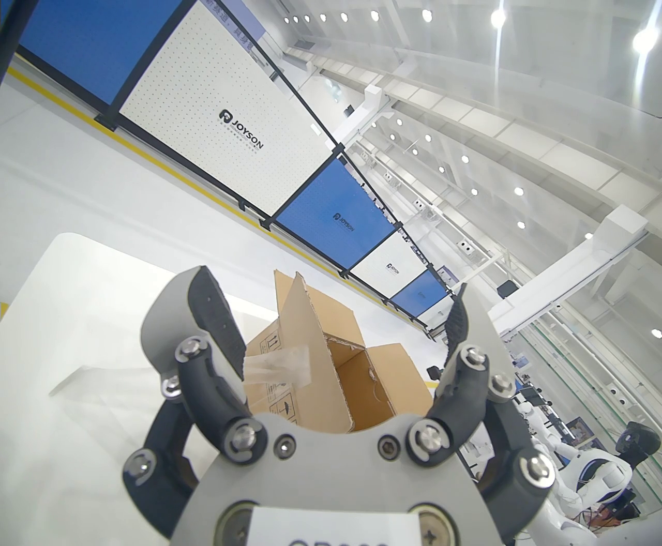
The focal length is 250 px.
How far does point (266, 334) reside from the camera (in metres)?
0.45

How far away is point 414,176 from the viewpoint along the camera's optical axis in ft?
23.58

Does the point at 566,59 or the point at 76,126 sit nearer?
the point at 76,126

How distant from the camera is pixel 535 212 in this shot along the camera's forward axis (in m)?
5.58

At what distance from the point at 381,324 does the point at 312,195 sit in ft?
6.81

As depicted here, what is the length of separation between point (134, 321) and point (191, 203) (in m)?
1.80

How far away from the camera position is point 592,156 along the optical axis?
423.4cm

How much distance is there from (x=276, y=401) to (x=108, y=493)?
213 mm

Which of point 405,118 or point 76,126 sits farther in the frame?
point 405,118

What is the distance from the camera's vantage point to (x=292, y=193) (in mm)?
2585

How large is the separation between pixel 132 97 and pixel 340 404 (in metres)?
2.42

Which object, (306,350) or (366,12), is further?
(366,12)

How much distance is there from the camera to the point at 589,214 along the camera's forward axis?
15.932 ft

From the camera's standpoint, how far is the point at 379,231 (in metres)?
3.40

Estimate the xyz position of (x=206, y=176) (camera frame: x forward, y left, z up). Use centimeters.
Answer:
(215.7, 117.2, 87.0)

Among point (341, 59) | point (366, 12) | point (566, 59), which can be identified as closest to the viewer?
point (566, 59)

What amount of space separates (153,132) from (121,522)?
2379 mm

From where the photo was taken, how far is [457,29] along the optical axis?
4.33 m

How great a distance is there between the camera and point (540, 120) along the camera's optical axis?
4.61m

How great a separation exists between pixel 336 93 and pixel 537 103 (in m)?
4.76

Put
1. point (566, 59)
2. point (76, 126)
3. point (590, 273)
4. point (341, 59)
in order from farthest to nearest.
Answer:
1. point (341, 59)
2. point (590, 273)
3. point (566, 59)
4. point (76, 126)

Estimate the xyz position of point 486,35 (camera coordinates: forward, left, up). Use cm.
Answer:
(405.3, -266.8, 428.1)

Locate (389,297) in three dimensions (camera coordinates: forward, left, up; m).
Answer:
(4.437, -0.931, -0.432)
